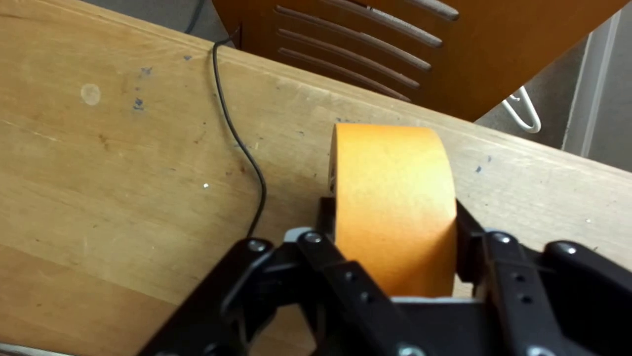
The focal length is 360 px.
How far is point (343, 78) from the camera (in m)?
0.525
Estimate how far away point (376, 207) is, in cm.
14.5
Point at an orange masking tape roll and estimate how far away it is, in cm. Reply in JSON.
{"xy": [394, 193], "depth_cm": 14.8}
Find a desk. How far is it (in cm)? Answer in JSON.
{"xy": [148, 222], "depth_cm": 25.8}
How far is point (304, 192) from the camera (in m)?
0.263
